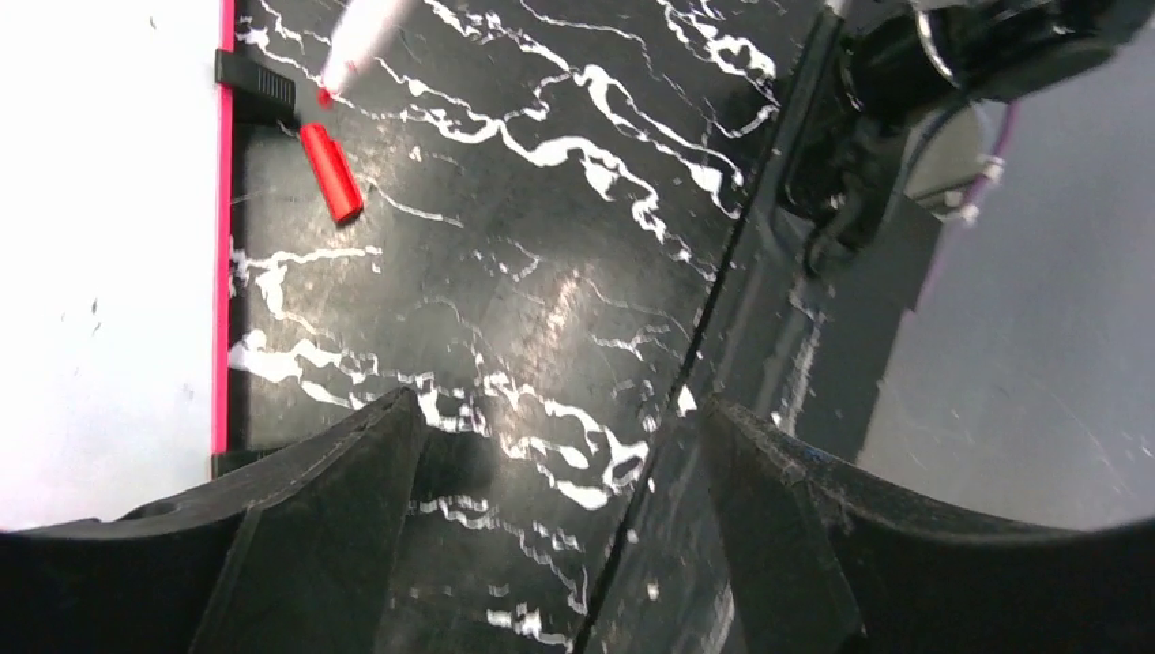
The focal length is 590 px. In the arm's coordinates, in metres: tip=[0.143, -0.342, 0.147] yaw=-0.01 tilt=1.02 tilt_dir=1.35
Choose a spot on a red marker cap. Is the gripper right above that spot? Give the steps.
Red marker cap: pixel (326, 157)
Spot straight below the gripper: (472, 400)
Offset right in the image ≈ -0.066 m
Offset up in the image ≈ 0.103 m
Image right, in the arm's axes = (cos(yaw), sin(yaw)) = (cos(-0.01), sin(-0.01)) = (1.000, -0.010)
Image up, in the arm's axes = (-sin(yaw), cos(yaw)) = (0.010, 1.000)
Move = offset right × image right + offset up × image up = -0.066 × (1.000, -0.010) + 0.103 × (0.010, 1.000) = (-0.065, 0.104) m
Goal = tip + move = (0.143, -0.342) + (-0.065, 0.104) = (0.078, -0.238) m
Distance to move = √((-0.065)² + 0.104²) = 0.123 m
Lined up (within 0.02 m)? 0.123 ≥ 0.02, so no
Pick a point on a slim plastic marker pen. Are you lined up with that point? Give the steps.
Slim plastic marker pen: pixel (362, 34)
Spot straight below the gripper: (472, 400)
Offset right in the image ≈ -0.054 m
Offset up in the image ≈ 0.166 m
Image right, in the arm's axes = (cos(yaw), sin(yaw)) = (cos(-0.01), sin(-0.01)) = (1.000, -0.010)
Image up, in the arm's axes = (-sin(yaw), cos(yaw)) = (0.010, 1.000)
Move = offset right × image right + offset up × image up = -0.054 × (1.000, -0.010) + 0.166 × (0.010, 1.000) = (-0.052, 0.167) m
Goal = tip + move = (0.143, -0.342) + (-0.052, 0.167) = (0.091, -0.175) m
Distance to move = √((-0.052)² + 0.167²) = 0.175 m
Lined up (within 0.02 m)? 0.175 ≥ 0.02, so no
